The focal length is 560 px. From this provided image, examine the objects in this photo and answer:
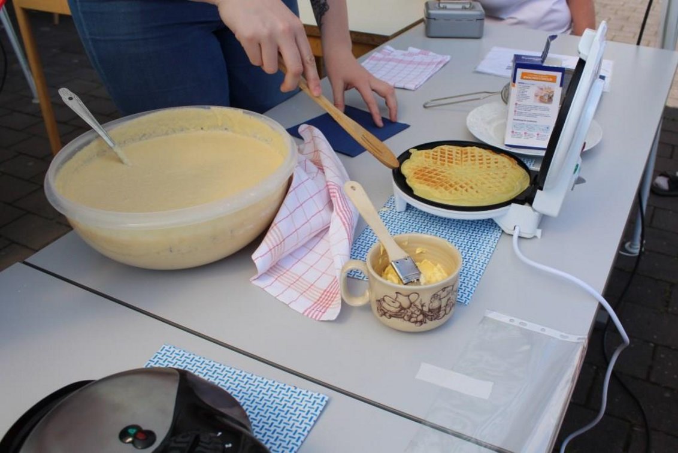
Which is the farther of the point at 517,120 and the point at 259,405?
the point at 517,120

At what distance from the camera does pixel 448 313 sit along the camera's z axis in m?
0.71

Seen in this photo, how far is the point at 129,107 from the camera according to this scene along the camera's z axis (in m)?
1.24

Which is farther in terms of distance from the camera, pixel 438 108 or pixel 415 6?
pixel 415 6

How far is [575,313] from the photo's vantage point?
29.3 inches

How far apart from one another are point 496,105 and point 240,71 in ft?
1.95

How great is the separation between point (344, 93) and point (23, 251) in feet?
5.34

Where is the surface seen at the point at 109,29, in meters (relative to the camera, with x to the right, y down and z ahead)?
(-0.46, -0.39, 1.12)

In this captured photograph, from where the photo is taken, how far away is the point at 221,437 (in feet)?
1.50

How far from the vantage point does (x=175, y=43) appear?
1161 mm

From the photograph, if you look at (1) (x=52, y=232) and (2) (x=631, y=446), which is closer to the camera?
(2) (x=631, y=446)

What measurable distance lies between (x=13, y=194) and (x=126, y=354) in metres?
2.27

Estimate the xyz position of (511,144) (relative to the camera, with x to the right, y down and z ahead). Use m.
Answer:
(0.34, -0.16, 1.10)

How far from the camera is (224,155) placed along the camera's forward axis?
3.12 feet

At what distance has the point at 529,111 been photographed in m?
1.05

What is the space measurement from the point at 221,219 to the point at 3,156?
2.69 meters

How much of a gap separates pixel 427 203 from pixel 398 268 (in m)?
0.20

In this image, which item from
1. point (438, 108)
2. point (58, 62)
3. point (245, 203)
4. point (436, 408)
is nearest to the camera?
point (436, 408)

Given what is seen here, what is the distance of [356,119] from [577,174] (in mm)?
534

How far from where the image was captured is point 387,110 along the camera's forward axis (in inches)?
51.8

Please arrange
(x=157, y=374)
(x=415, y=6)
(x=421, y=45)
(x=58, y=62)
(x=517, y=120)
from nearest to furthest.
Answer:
(x=157, y=374), (x=517, y=120), (x=421, y=45), (x=415, y=6), (x=58, y=62)

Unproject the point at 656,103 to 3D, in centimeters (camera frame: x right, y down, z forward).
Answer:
(75, -29, 132)

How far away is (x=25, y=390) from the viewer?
0.66 meters
